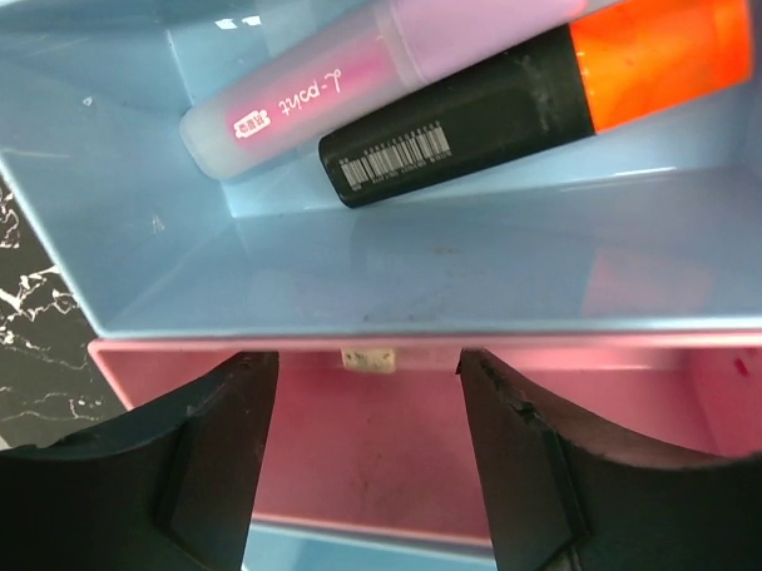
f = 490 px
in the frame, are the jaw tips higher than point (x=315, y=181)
No.
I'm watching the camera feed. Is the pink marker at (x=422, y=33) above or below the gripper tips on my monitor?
The pink marker at (x=422, y=33) appears above the gripper tips in the 2D image.
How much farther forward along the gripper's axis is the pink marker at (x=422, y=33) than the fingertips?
About 3.7 centimetres along the axis.
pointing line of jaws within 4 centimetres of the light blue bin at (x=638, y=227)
no
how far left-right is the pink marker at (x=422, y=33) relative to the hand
Roughly 1.2 centimetres to the right for the pink marker at (x=422, y=33).
